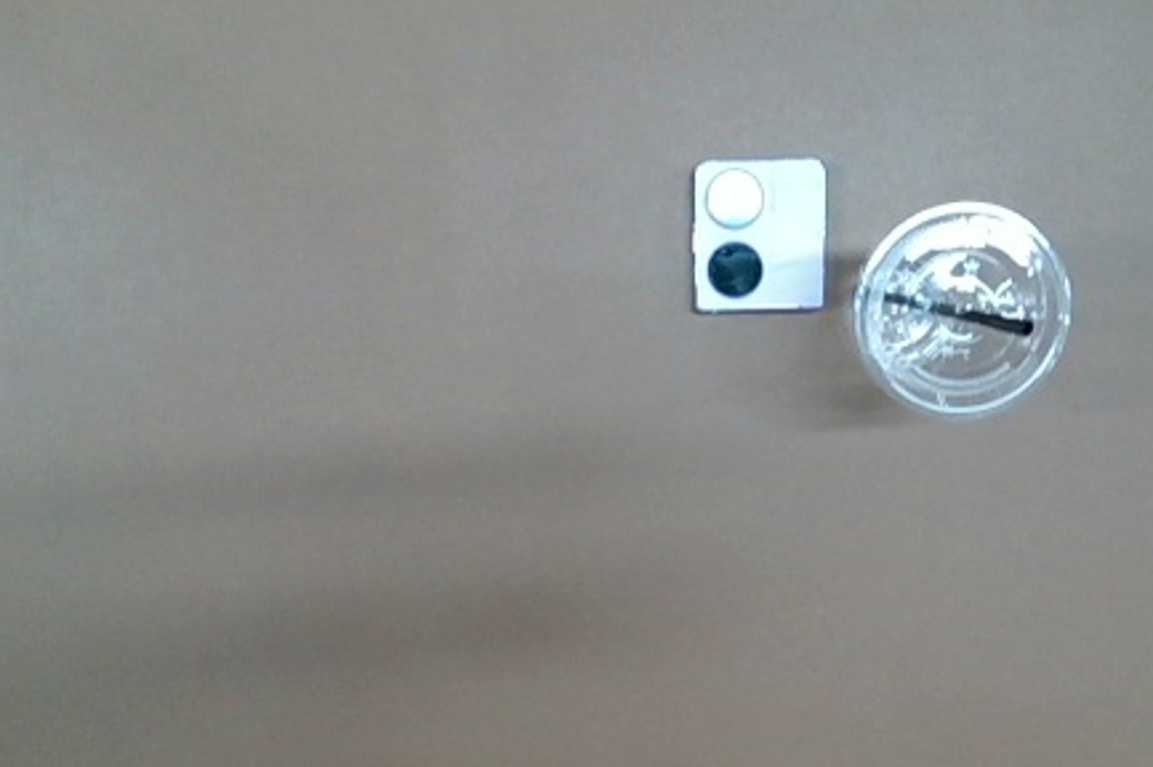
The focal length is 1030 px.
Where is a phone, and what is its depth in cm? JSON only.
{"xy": [760, 235], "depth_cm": 59.8}
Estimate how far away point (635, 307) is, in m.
0.61
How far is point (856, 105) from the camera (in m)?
0.59
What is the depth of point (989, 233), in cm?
46.1
